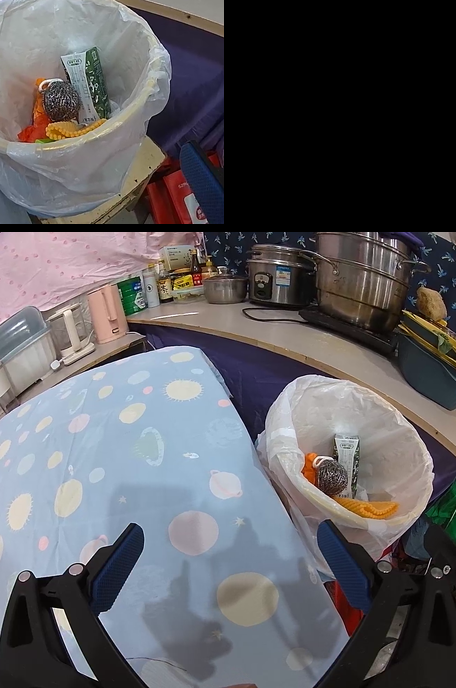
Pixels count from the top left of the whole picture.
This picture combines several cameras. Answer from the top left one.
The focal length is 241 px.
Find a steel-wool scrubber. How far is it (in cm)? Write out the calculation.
Location: (62, 103)
Edge pixels: (43, 101), (80, 100)
Apparent size = √((80 - 43)² + (101 - 100)²) = 37 px
Physical size ≈ 5.6 cm
Depth = focal length · physical size / apparent size = 241 · 5.6 / 37 = 36.5 cm
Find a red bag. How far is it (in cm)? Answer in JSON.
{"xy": [193, 217], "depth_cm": 52.7}
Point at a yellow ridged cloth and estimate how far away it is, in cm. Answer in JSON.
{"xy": [67, 129], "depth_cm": 24.1}
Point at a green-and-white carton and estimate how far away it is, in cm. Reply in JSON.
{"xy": [89, 84], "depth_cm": 36.3}
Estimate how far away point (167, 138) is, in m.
0.648
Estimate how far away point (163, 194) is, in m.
0.656
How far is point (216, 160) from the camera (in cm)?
61.4
